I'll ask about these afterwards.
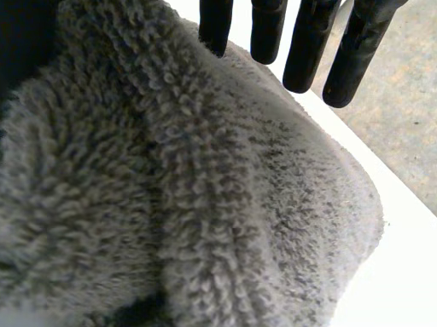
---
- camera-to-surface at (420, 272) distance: 30 centimeters.
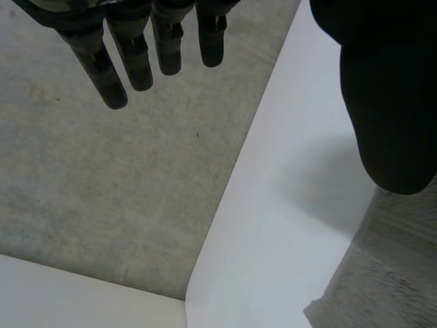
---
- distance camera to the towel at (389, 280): 16 centimeters.
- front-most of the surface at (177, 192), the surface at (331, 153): The surface at (331, 153).
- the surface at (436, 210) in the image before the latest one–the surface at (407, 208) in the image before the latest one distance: 20 centimeters.
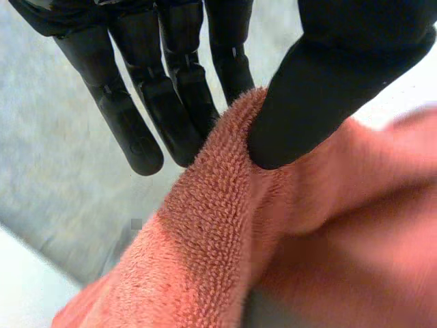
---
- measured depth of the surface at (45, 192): 45 centimeters.
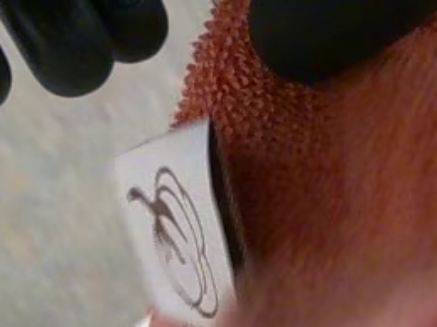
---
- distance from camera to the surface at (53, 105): 64 centimeters.
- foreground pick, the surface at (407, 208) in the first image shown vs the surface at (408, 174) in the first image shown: The surface at (407, 208) in the first image shown.
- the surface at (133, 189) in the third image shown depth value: 49 centimeters.
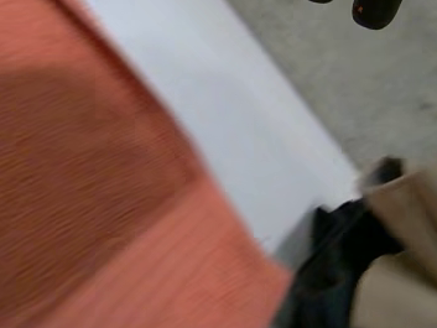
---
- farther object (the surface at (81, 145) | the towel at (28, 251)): The surface at (81, 145).
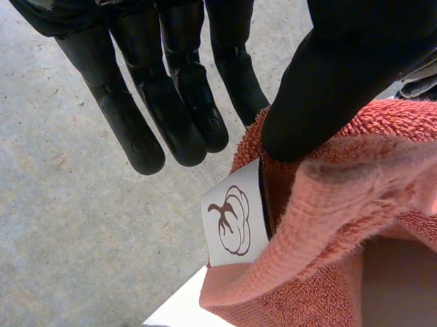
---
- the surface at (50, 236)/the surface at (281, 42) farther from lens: The surface at (281, 42).
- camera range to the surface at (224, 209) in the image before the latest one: 30 centimeters.
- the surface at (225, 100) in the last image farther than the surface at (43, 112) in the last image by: 14 centimeters.
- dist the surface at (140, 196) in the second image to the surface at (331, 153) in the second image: 41 centimeters.
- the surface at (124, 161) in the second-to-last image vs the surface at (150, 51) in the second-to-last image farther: The surface at (150, 51) in the second-to-last image.
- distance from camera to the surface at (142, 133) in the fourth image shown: 67 centimeters.
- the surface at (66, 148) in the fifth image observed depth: 21 centimeters.
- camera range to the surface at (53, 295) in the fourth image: 66 centimeters.
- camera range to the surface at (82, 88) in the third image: 45 centimeters.
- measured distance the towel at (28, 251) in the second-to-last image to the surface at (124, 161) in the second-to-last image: 8 centimeters.
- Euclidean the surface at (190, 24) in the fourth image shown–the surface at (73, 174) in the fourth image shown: 19 centimeters.
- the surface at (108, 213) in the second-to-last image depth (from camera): 21 centimeters.
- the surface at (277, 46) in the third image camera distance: 53 centimeters.
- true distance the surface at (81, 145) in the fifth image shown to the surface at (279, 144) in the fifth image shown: 26 centimeters.
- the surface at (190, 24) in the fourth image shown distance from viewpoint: 67 centimeters.
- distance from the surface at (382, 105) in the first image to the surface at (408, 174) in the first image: 16 centimeters.
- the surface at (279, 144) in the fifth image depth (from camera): 45 centimeters.
